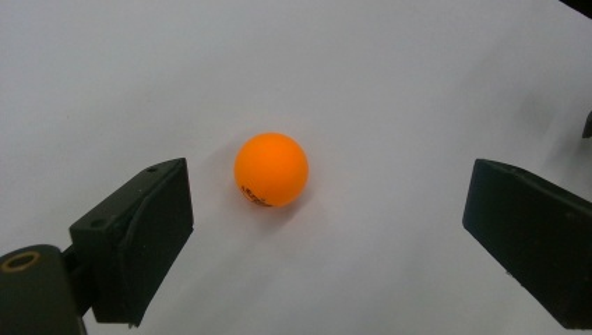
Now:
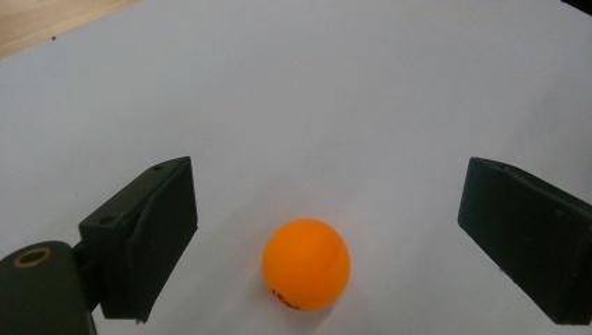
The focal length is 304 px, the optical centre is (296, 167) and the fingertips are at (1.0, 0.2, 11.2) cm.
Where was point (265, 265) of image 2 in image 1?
[237, 165]
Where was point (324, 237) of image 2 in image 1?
[288, 148]
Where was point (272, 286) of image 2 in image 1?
[242, 183]
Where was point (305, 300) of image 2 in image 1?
[269, 192]
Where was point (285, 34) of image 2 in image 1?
out of view
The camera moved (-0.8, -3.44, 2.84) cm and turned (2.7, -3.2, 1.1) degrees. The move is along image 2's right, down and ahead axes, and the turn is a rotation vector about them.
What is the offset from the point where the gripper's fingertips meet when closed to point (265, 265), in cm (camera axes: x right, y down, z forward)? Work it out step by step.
In image 1: (237, 165)
Lens distortion: small
Corrected for the turn = (237, 165) rotated by (-2.7, 3.2, -1.1) degrees = (255, 180)
Parallax in y = 180 − 265 = -85 px
Pixels from centre = 180 − 167 = 13 px
Depth = (focal length × move down − pixels from centre × move ahead) / parallax = (304 × (-3.44) − 13 × 2.84) / (-85) = (-1045.76 − 36.92) / (-85) = -1082.68 / (-85) = 12.7 cm
Right of the camera = (x − centre x) × depth / focal length = (265 − 296) × 12.7 / 304 = -1.3 cm
Down from the camera = (y − centre y) × depth / focal length = (265 − 167) × 12.7 / 304 = 4.1 cm
Offset = (right, down, depth) − fingertips = (-1.3, 4.1, 12.7) − (1.0, 0.2, 11.2) = (-2.3, 3.9, 1.5) cm
Between the fingers? no
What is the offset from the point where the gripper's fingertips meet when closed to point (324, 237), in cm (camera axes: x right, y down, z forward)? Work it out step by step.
In image 1: (288, 148)
Lens distortion: small
Corrected for the turn = (288, 148) rotated by (-2.7, 3.2, -1.1) degrees = (305, 162)
Parallax in y = 162 − 237 = -75 px
Pixels from centre = 162 − 167 = -5 px
Depth = (focal length × move down − pixels from centre × move ahead) / parallax = (304 × (-3.44) − (-5) × 2.84) / (-75) = (-1045.76 − (-14.2)) / (-75) = -1031.56 / (-75) = 13.8 cm
Right of the camera = (x − centre x) × depth / focal length = (324 − 296) × 13.8 / 304 = 1.3 cm
Down from the camera = (y − centre y) × depth / focal length = (237 − 167) × 13.8 / 304 = 3.2 cm
Offset = (right, down, depth) − fingertips = (1.3, 3.2, 13.8) − (1.0, 0.2, 11.2) = (0.3, 3.0, 2.6) cm
Between the fingers? no
